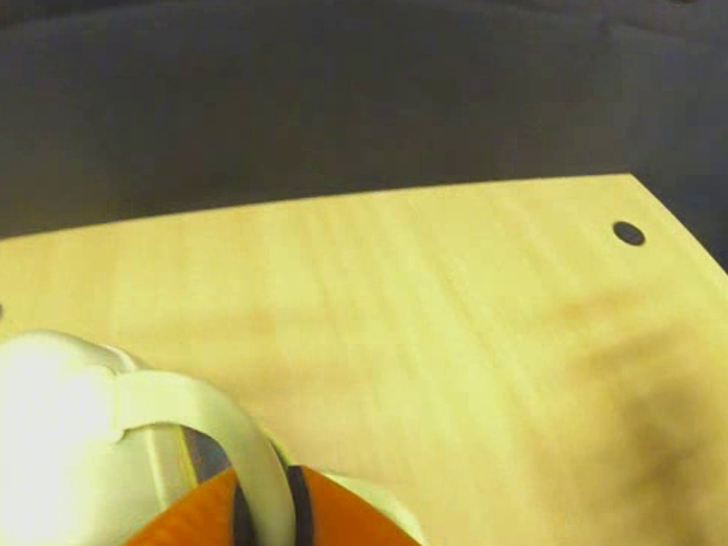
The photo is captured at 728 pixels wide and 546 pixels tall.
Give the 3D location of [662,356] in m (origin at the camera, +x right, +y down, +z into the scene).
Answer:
(0.356, 0.108, 0.481)

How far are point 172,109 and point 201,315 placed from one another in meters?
0.243

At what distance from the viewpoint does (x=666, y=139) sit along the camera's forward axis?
22.72 inches

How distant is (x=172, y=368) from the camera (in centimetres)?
43.1

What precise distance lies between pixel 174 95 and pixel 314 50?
0.142 m

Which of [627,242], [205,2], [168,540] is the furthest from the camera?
[627,242]

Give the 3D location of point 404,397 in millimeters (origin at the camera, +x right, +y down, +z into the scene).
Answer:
(41, 130, 433)

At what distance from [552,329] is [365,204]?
0.972ft

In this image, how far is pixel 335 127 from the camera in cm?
47.3

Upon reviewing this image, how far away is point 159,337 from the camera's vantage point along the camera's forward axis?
0.457 m

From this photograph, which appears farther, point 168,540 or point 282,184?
point 282,184

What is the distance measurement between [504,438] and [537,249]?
0.935 feet

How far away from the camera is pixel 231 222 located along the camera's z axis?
23.01 inches

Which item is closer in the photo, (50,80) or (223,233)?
(50,80)

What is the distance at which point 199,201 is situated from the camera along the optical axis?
53.8 cm

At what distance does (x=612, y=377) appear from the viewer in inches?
18.11

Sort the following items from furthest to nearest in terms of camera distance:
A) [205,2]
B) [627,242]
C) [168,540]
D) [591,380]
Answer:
[627,242], [591,380], [205,2], [168,540]

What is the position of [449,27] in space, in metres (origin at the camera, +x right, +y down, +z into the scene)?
(0.087, -0.246, 0.379)

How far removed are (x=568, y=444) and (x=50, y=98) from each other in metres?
0.619

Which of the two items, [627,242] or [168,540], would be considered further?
[627,242]

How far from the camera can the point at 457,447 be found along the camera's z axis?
1.308ft

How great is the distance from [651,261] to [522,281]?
0.745 ft

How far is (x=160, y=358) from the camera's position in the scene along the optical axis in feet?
1.437
